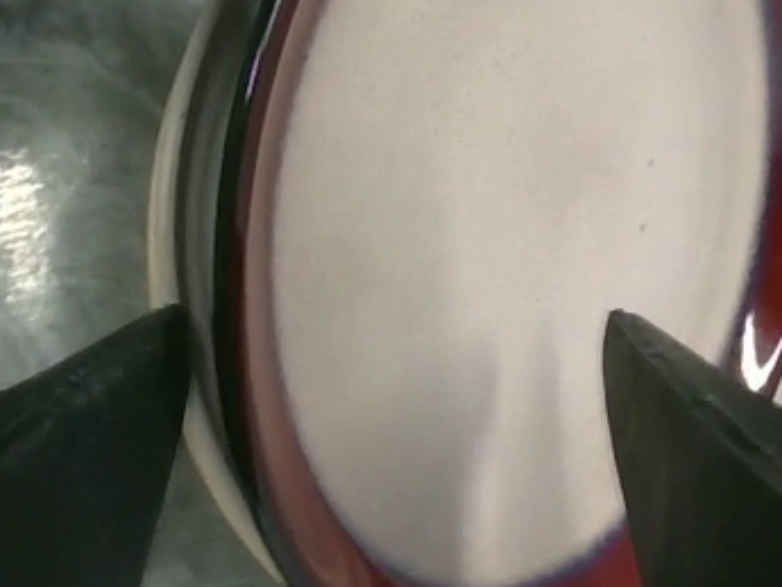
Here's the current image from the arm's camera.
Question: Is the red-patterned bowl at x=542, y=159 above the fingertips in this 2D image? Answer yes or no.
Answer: Yes.

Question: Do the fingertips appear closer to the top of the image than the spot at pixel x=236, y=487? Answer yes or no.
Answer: Yes.

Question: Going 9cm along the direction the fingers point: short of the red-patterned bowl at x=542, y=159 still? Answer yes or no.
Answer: No

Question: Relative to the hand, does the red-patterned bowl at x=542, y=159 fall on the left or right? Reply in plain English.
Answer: Right, no doubt.

